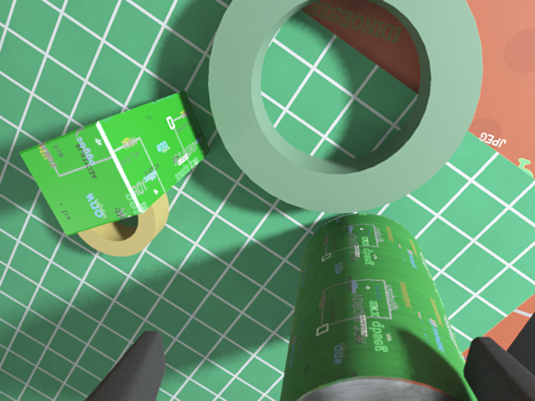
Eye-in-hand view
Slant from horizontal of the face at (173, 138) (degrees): 90 deg
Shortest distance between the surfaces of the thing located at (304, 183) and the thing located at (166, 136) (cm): 1.6 centimetres
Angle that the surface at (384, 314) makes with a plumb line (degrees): 0 deg
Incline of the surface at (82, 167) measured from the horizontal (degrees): 0 deg
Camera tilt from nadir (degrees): 24 deg
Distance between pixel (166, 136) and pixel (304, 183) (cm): 6.6 centimetres
